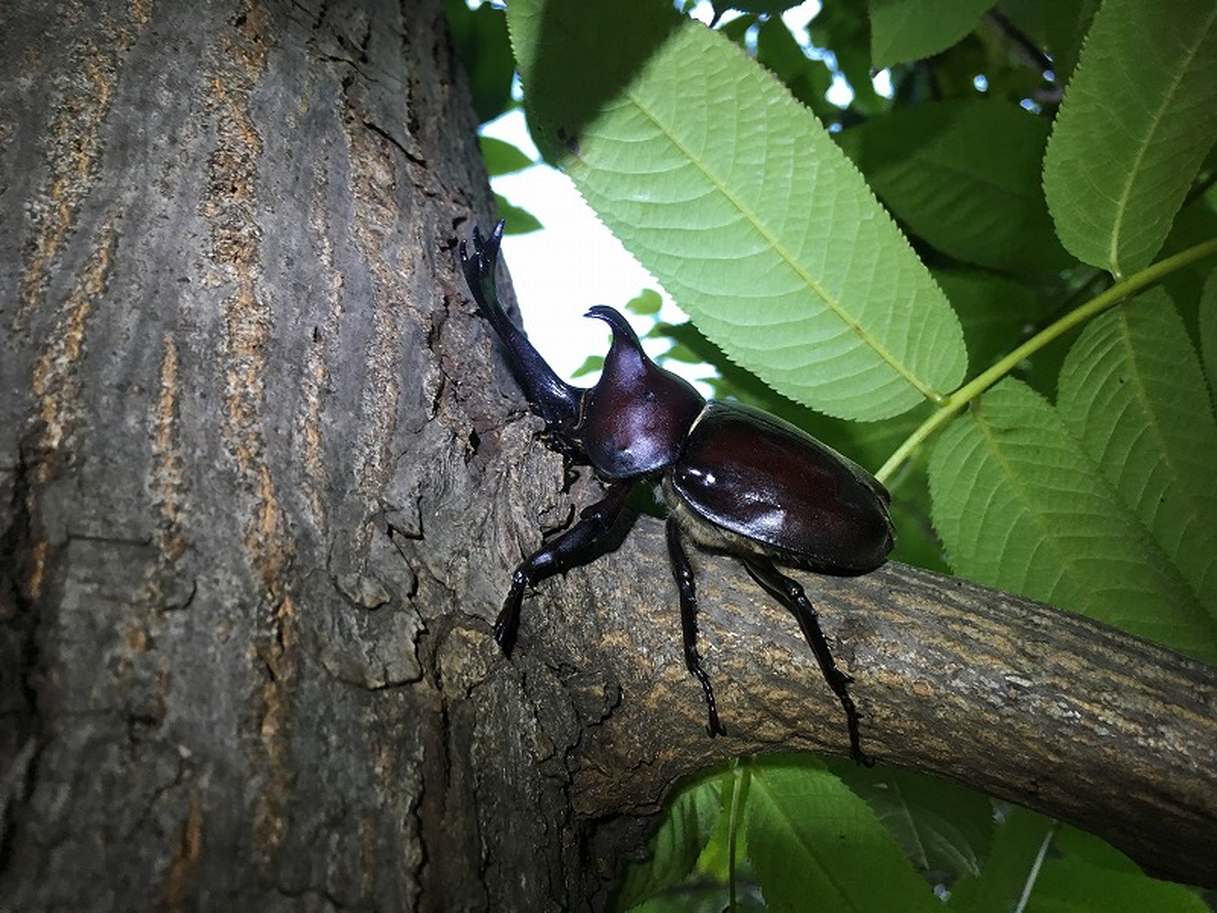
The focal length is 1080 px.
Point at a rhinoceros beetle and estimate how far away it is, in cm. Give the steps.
Location: (697, 478)
Endpoints: (460, 250), (870, 761)
Span in the image = √((870 - 460)² + (761 - 250)²) = 655 px
Actual span ≈ 7.6 cm
Depth = focal length · actual span / span in the image = 1080 · 7.6 / 655 = 12.5 cm
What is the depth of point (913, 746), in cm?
9.8
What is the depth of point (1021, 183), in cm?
13.2
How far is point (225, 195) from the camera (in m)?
0.103
